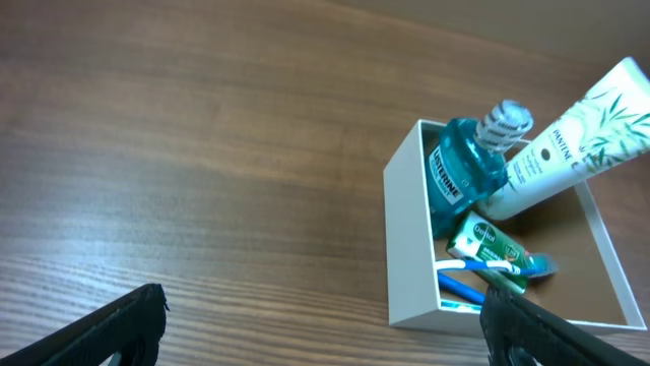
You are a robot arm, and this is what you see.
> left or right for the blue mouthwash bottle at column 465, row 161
Right.
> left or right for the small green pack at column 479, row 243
Right.
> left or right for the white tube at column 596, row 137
Right.
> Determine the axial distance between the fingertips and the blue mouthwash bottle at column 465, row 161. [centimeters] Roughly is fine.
Approximately 20 centimeters.
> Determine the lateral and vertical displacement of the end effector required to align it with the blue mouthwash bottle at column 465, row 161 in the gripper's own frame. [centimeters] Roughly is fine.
Right by 12 centimeters / down by 4 centimeters.
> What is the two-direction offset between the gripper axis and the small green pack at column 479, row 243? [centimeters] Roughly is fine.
Right by 17 centimeters / down by 15 centimeters.
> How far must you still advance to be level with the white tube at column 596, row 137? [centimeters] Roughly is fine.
Approximately 19 centimeters.
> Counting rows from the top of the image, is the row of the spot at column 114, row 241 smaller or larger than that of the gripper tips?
Smaller.
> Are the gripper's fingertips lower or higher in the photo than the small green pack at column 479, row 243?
Lower.
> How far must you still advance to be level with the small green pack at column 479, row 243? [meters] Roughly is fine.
Approximately 0.23 meters.
